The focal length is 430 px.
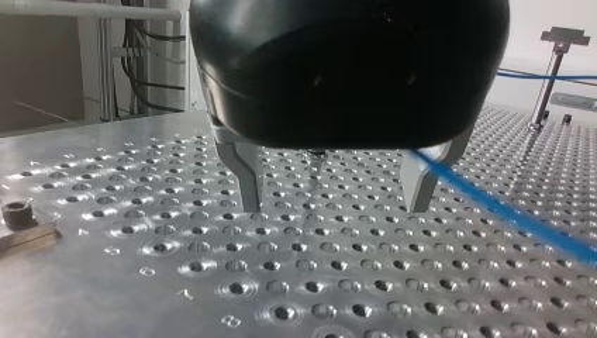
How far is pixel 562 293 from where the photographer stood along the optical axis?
7.09 inches

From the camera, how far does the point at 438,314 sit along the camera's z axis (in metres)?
0.156

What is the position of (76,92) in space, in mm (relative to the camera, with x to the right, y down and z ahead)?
(-1277, -508, 2422)

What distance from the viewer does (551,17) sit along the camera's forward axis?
3.800ft

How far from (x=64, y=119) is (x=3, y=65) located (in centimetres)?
40.0

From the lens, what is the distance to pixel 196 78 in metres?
1.642

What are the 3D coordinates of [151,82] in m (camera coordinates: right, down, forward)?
(-0.708, -0.467, 2.001)

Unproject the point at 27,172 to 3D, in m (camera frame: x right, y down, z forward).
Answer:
(-0.143, -0.005, 0.222)

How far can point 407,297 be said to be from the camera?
16.3 cm

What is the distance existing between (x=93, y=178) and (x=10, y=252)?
7.4 cm

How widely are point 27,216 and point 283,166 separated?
14.9 centimetres

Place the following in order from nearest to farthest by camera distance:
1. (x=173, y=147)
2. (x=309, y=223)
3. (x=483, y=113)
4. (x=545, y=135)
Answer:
(x=309, y=223) → (x=173, y=147) → (x=545, y=135) → (x=483, y=113)

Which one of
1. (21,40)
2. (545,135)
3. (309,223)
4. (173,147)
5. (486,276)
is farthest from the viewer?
(21,40)

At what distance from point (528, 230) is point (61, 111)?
8.636ft

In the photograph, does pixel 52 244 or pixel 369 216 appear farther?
pixel 369 216

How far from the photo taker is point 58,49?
7.462ft

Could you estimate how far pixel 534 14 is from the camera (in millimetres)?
1174

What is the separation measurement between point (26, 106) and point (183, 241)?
8.233 feet

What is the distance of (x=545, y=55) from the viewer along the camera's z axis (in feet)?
3.882

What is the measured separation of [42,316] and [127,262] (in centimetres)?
3.5

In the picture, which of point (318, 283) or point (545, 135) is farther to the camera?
point (545, 135)

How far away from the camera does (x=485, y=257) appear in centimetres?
20.1

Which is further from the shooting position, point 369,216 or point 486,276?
point 369,216
